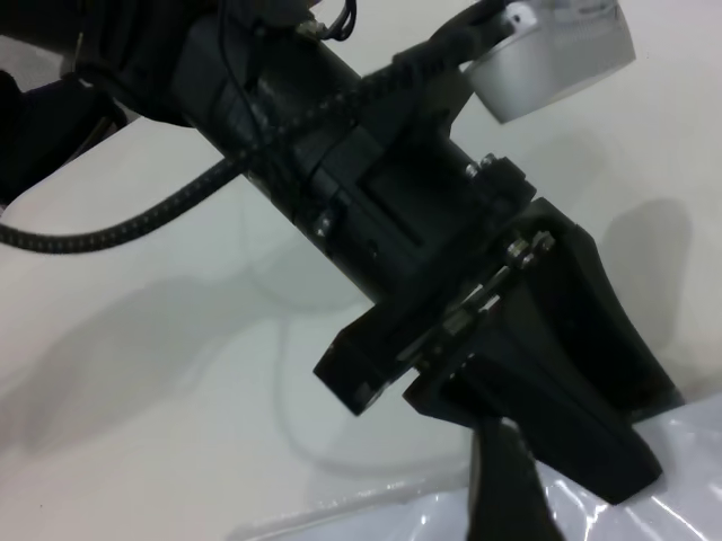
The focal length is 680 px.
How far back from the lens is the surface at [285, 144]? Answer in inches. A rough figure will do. 8 inches.
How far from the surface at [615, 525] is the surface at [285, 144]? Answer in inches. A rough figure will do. Looks like 7 inches.
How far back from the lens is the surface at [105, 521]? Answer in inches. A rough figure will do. The surface at [105, 521] sits about 14 inches away.
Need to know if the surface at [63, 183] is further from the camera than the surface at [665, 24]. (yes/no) yes
